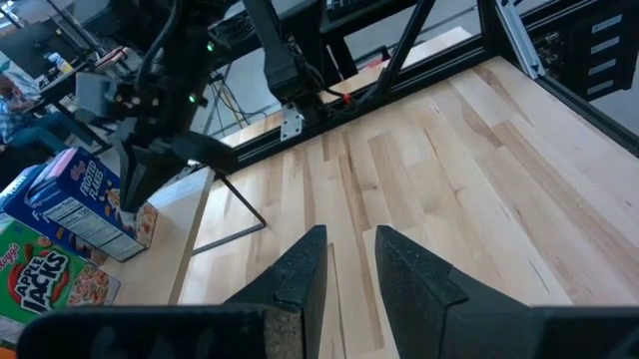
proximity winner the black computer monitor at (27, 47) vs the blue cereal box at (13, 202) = the blue cereal box
